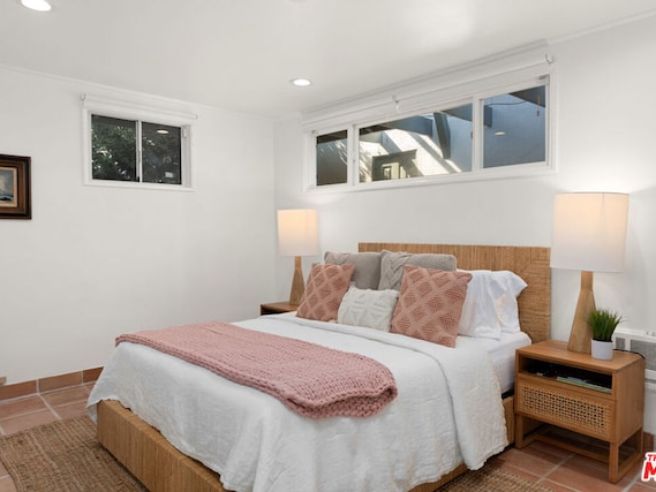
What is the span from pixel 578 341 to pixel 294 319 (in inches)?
68.2

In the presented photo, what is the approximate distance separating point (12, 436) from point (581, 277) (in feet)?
11.3

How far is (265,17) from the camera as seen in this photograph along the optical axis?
2.69m

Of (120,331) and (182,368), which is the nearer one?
(182,368)

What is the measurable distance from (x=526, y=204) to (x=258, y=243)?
2.75 m

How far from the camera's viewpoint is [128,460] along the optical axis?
2.41m

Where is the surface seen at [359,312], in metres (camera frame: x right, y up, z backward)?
(0.19, -0.42, -3.03)

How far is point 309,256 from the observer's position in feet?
15.7

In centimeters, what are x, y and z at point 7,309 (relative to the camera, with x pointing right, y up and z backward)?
(-233, -46, -353)

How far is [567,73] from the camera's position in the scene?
296 cm

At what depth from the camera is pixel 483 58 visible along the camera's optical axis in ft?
10.8

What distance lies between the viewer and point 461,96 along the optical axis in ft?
11.4

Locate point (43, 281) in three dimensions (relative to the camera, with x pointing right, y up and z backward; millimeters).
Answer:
(-2161, -272, -3672)

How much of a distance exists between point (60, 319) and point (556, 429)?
3.61 m

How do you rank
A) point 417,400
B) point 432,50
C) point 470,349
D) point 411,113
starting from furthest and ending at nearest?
point 411,113
point 432,50
point 470,349
point 417,400

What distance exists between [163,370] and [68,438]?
1127 millimetres

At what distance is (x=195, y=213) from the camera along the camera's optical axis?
4513 mm

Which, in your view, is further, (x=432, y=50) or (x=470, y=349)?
(x=432, y=50)

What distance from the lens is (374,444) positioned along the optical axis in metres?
1.91

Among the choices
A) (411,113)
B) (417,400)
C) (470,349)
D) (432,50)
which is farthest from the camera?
(411,113)

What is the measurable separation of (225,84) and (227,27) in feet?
3.63

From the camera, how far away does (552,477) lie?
2.41 metres

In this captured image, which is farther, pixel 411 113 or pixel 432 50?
pixel 411 113
